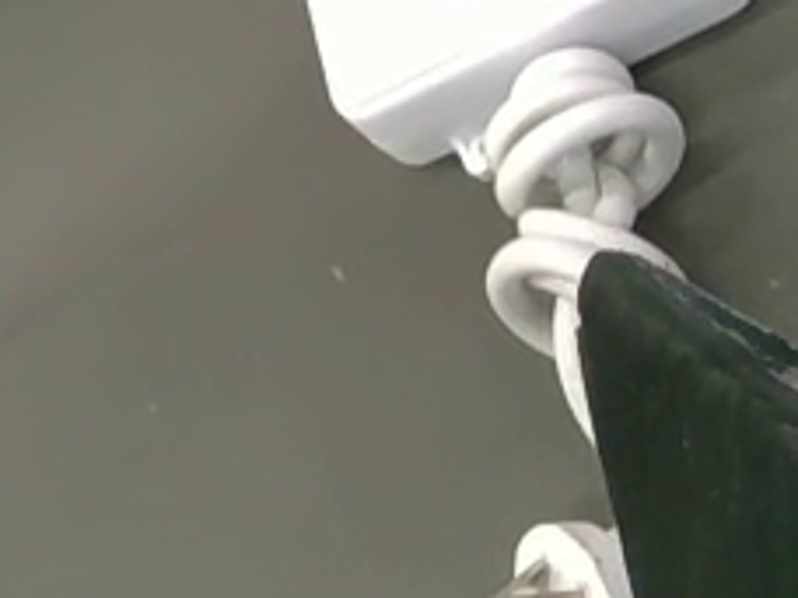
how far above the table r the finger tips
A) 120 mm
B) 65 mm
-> A) 120 mm
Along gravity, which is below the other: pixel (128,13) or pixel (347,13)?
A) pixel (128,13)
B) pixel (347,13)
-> A) pixel (128,13)
